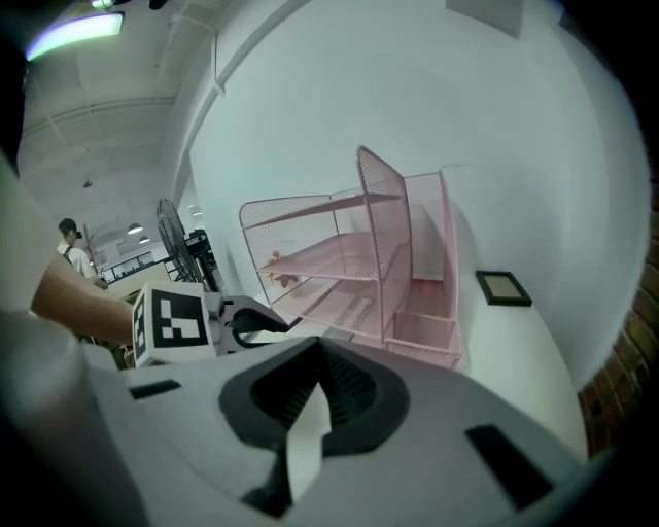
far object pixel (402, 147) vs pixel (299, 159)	Pixel (299, 159)
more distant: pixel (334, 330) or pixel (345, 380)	Pixel (334, 330)
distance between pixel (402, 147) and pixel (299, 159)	373 millimeters
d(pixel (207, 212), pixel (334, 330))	1612 millimeters
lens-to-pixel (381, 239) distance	148 millimeters
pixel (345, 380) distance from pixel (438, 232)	440 millimeters
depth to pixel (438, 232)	364 millimeters
